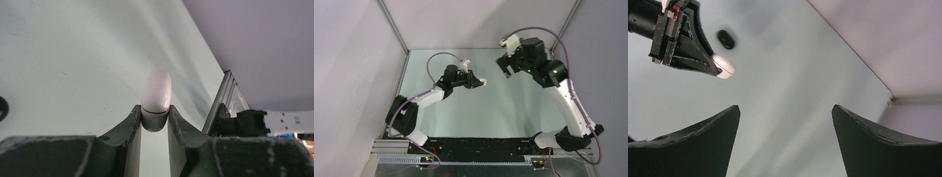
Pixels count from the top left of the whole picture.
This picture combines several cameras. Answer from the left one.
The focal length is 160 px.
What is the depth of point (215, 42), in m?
0.692
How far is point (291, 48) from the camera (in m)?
0.569
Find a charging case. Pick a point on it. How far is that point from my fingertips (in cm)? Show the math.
Where the fingertips would meet: at (156, 109), depth ≈ 14.9 cm
Charging case: at (156, 96), depth ≈ 12.1 cm
Forward = object depth - fingertip depth = 12.1 - 14.9 = -2.8 cm
Right of the fingertips ≈ 0.1 cm
Down from the fingertips ≈ -1.3 cm
Total distance = √(forward² + right² + down²) = √((-2.8)² + 0.1² + (-1.3)²) = 3.1 cm
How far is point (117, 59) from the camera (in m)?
0.337
